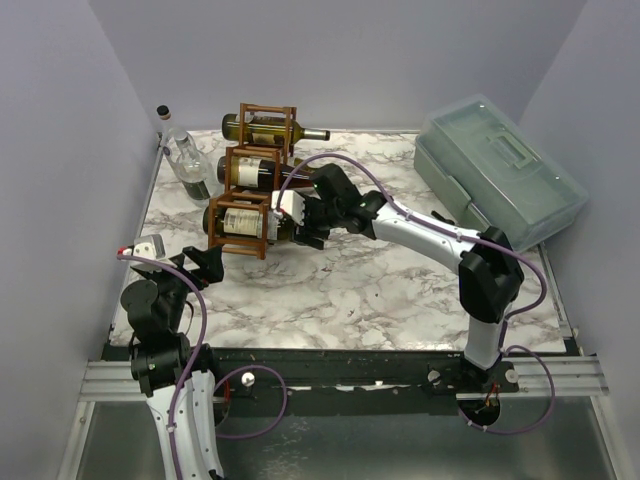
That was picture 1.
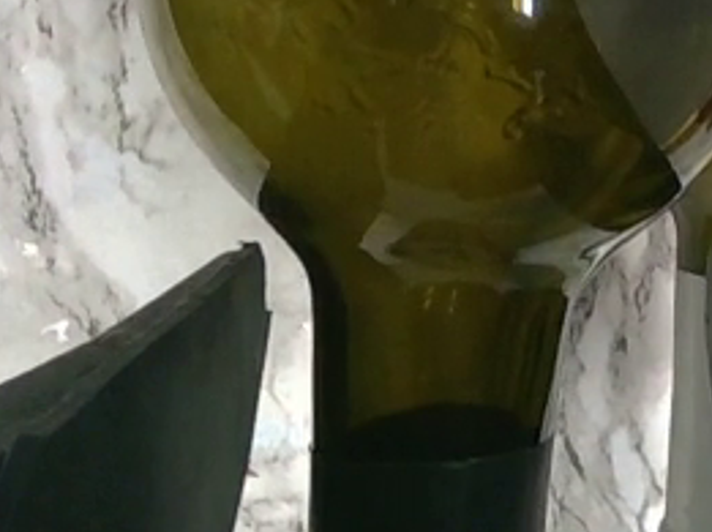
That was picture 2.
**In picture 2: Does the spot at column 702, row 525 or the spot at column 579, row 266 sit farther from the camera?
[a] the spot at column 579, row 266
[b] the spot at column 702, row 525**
[b]

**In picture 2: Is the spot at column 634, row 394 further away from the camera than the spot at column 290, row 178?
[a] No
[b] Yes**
[b]

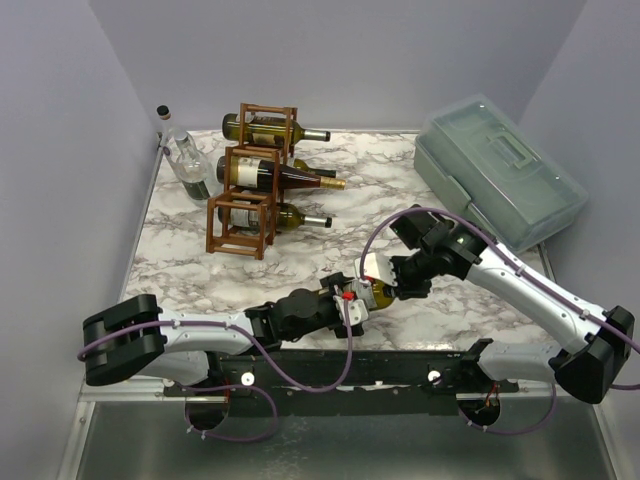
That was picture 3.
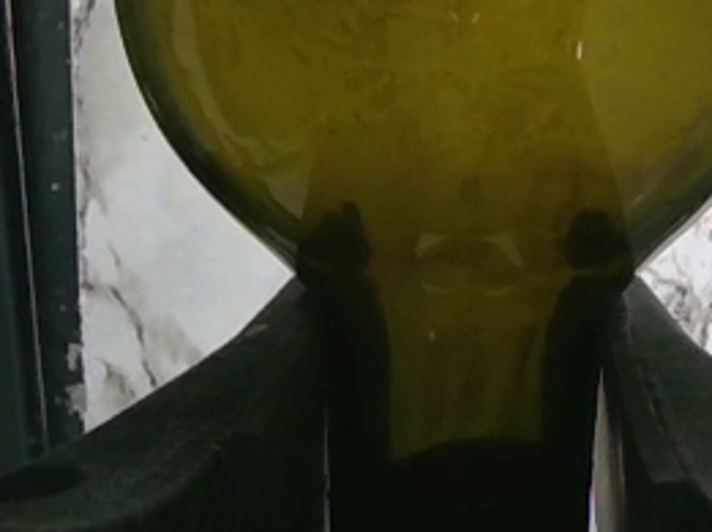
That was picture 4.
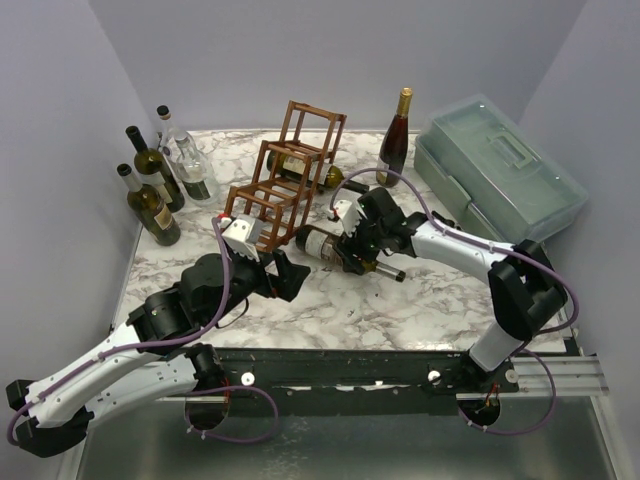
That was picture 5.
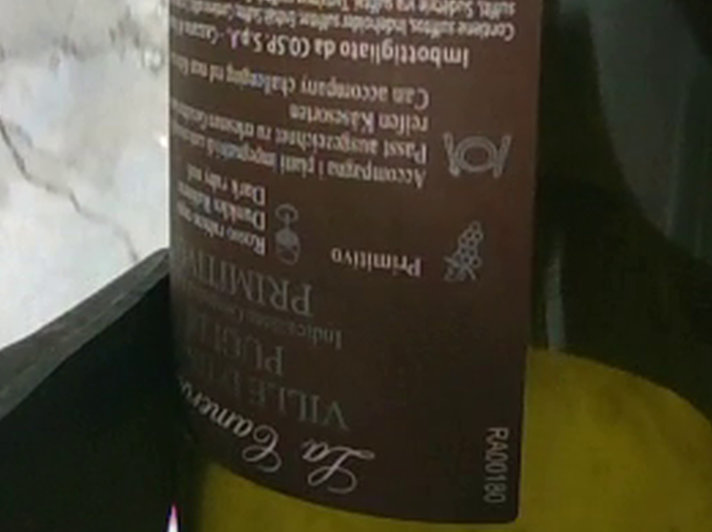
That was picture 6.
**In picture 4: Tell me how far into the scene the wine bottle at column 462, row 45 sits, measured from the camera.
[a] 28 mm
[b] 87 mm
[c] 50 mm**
[b]

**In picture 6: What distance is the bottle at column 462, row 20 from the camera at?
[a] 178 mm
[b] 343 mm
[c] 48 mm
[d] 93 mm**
[d]

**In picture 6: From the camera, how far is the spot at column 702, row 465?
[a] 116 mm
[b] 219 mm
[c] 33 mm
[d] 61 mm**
[a]

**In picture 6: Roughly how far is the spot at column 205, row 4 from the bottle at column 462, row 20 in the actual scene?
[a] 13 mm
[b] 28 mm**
[b]

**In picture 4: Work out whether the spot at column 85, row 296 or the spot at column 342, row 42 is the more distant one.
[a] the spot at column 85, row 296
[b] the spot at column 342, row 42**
[a]

